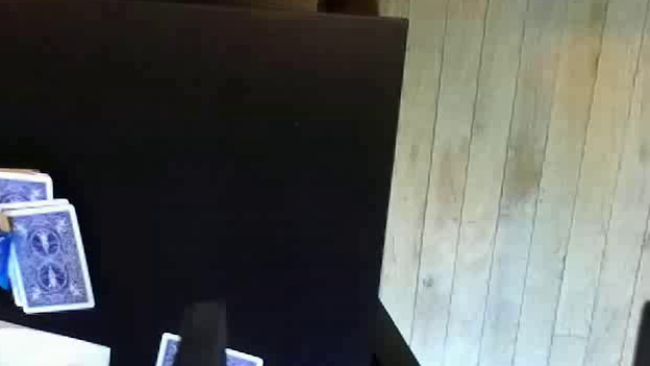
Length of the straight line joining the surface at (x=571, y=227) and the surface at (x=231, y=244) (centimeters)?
Roughly 89.4 centimeters in a straight line.
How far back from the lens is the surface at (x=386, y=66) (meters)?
0.593 meters from the camera.
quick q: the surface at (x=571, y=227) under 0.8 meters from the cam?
No.
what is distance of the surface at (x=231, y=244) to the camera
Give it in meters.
Roughly 0.629 meters from the viewpoint.
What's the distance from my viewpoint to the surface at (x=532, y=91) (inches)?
Roughly 52.1 inches from the viewpoint.
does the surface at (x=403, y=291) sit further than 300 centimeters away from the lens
No.
